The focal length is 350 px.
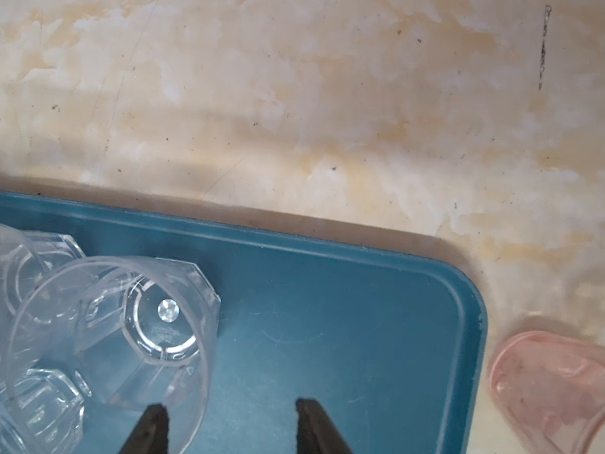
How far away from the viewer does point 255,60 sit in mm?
217

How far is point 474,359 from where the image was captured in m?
0.225

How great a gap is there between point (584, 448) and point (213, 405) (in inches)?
6.87

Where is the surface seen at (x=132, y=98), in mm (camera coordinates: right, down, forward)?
(-109, -77, 211)

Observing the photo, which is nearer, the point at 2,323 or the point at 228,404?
the point at 2,323

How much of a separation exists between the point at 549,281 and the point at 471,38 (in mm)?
137

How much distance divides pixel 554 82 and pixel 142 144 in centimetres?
24.1

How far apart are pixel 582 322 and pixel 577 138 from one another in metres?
0.098

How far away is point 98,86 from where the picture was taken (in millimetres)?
208

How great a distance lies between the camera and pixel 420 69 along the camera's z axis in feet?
0.744

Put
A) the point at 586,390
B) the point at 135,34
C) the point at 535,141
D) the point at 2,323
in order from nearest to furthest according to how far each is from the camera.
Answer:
1. the point at 2,323
2. the point at 586,390
3. the point at 135,34
4. the point at 535,141

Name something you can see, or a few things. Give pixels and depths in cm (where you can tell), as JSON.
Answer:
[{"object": "faceted glass", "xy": [113, 359]}, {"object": "teal-blue tray", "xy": [349, 315], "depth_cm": 22.5}]

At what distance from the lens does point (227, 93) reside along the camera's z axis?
0.711 feet

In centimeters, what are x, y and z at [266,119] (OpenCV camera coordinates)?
(-2.4, -6.2, 21.9)

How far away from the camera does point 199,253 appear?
0.215 meters

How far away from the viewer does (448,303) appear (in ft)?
0.755

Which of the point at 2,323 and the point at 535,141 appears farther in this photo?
the point at 535,141

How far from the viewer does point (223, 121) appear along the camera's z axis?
0.217 metres
